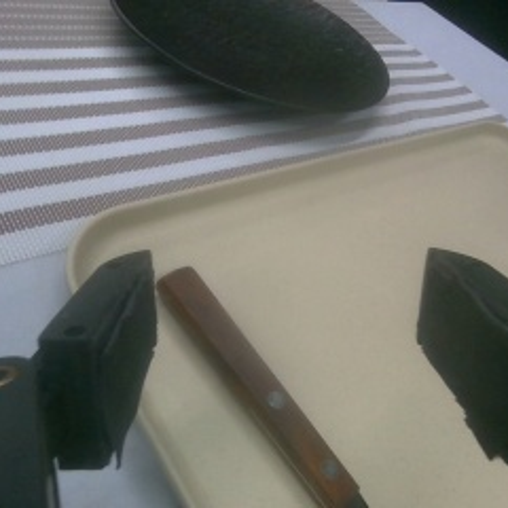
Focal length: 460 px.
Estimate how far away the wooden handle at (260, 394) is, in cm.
16.8
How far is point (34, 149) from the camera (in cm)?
21.6
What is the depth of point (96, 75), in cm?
27.2
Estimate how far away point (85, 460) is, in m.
0.071
